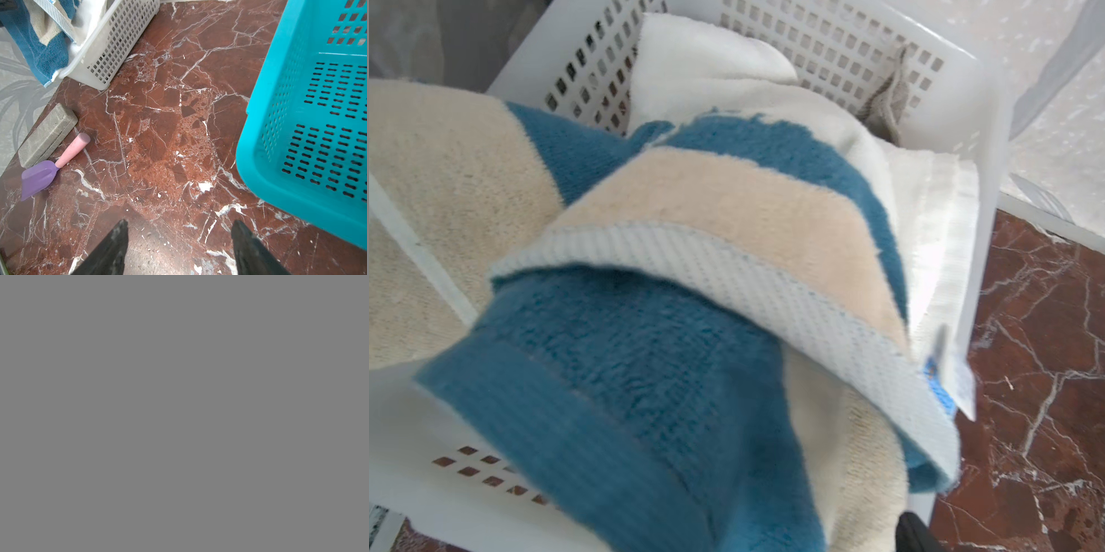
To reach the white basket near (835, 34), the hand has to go right.
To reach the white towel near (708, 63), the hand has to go left.
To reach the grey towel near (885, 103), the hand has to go right.
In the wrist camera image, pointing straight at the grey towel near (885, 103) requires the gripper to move up.
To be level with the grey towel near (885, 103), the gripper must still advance nine inches.
